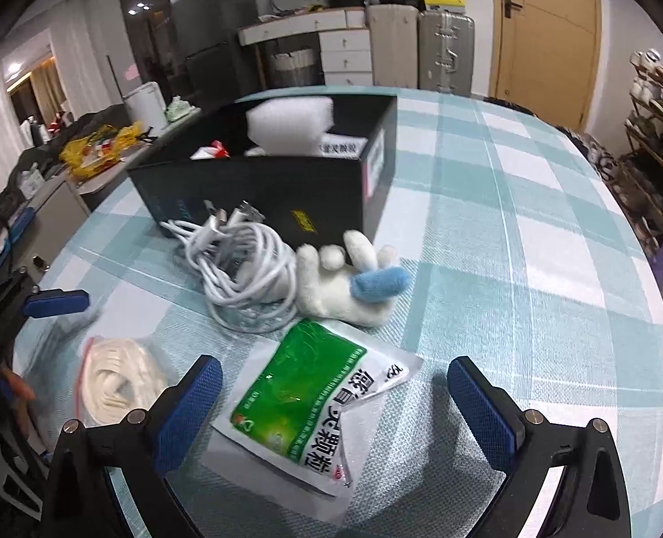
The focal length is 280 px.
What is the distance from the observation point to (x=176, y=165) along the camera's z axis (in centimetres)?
13.6

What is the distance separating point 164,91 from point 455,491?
3337 millimetres

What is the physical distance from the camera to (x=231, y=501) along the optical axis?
0.276 feet

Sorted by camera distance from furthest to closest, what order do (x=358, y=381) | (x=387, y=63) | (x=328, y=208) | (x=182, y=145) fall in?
(x=387, y=63) > (x=182, y=145) > (x=328, y=208) > (x=358, y=381)

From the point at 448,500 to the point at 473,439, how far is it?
3.1 centimetres

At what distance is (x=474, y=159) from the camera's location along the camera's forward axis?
0.242 m

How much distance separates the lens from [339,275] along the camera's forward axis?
13.0 cm

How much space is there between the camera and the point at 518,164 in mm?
238

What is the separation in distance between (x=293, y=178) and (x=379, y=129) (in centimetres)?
5.4

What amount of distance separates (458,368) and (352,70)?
1960 millimetres

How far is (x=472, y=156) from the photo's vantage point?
0.247 m

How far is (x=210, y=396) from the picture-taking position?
97mm

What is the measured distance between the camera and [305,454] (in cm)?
8.9

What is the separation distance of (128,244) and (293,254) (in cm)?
20.7

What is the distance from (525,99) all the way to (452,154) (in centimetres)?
223.1

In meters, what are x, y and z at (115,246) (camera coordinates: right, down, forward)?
(-0.219, -0.026, 0.214)

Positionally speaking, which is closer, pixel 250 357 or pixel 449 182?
pixel 250 357

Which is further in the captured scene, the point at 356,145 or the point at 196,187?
the point at 356,145

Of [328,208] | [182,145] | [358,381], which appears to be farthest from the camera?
[182,145]

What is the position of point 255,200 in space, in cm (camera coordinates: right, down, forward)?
(-4.0, -3.7, 14.0)

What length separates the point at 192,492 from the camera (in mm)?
85

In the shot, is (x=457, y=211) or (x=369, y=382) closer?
(x=369, y=382)

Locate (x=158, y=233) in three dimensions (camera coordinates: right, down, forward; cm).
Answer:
(-15.7, -3.4, 21.3)
